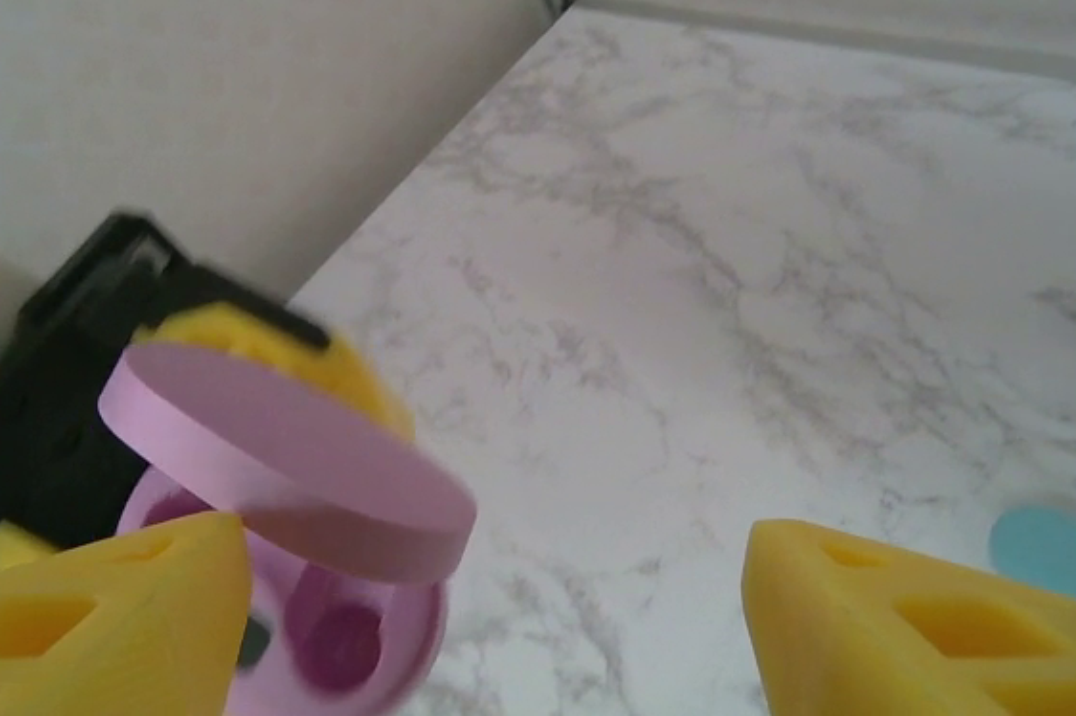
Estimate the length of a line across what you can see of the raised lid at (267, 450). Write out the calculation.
True size: about 5.6 cm
Endpoints: (114, 367), (461, 556)
Size in pixels = sqrt((461 - 114)^2 + (556 - 367)^2) = 395 px
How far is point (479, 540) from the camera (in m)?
0.499
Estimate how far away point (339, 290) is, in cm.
73.6
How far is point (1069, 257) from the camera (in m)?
0.434
